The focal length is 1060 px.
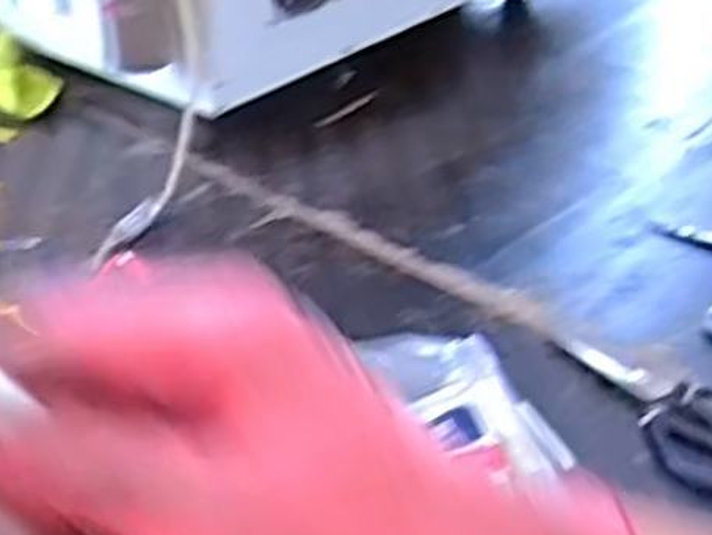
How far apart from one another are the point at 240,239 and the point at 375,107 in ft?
1.051

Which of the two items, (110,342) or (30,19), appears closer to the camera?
(110,342)

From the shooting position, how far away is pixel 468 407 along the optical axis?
709mm

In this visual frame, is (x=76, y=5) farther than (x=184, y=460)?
Yes

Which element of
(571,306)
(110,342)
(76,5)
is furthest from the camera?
(76,5)

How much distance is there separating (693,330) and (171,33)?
0.522 m

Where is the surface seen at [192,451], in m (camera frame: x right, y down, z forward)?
(-0.034, 0.038, 0.221)

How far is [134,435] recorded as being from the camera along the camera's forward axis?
21.9cm

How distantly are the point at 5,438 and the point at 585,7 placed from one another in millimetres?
1433

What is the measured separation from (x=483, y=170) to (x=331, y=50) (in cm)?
21.8

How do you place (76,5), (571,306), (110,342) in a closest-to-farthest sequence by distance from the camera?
(110,342), (571,306), (76,5)

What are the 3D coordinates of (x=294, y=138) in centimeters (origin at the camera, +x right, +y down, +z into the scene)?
(-6.3, -13.1, 108.5)

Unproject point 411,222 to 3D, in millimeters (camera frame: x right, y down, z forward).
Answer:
(49, -40, 943)

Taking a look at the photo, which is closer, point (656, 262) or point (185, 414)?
point (185, 414)

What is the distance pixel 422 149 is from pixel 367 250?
21.6 centimetres

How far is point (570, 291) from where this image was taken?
90.9 cm

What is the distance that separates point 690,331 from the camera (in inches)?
32.82

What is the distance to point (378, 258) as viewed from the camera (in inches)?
35.22

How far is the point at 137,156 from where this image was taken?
1.017 m

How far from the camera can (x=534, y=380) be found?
0.765m

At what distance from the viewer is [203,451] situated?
0.221 meters

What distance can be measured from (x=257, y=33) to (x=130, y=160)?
0.174 metres

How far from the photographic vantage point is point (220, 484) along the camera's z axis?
0.221m
